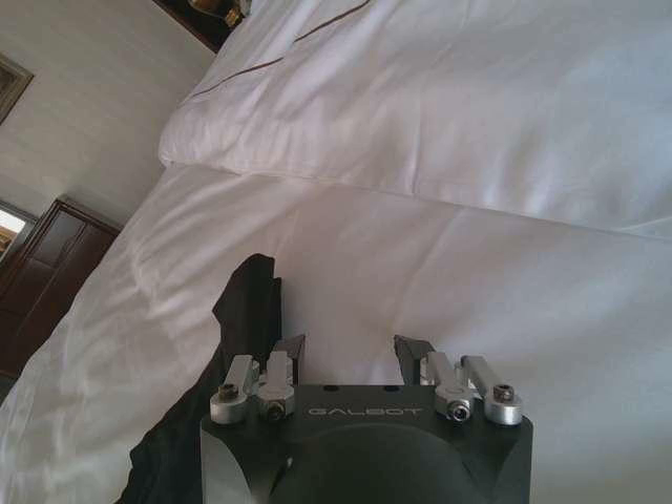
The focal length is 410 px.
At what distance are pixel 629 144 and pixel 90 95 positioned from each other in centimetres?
344.0

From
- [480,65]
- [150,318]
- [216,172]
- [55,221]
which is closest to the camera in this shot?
[480,65]

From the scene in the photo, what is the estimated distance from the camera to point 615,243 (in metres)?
0.17

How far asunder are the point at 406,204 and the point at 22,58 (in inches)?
133.76

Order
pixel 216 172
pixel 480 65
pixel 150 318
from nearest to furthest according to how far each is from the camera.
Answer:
pixel 480 65 < pixel 150 318 < pixel 216 172

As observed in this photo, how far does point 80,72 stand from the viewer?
2.82 m

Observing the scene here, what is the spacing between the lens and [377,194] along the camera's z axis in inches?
12.11

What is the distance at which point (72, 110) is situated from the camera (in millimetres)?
2842

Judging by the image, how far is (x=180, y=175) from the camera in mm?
1116

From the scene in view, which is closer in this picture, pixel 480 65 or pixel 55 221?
pixel 480 65

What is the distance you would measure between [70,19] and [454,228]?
136.95 inches

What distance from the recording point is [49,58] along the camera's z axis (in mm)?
2729

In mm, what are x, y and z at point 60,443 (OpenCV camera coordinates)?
(-413, 287, 619)

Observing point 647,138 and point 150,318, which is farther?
point 150,318

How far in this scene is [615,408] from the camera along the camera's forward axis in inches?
5.82

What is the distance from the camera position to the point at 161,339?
544 millimetres

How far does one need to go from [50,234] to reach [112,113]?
1.00 metres

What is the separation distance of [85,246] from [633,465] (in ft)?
9.90

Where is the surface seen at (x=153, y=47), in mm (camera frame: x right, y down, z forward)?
(-1312, -1527, 2998)

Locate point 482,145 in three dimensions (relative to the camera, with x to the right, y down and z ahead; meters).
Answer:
(0.081, -0.059, 0.221)

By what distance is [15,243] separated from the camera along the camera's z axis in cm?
279.2

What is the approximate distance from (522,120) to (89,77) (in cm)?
340.7

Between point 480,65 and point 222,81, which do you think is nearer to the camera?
point 480,65
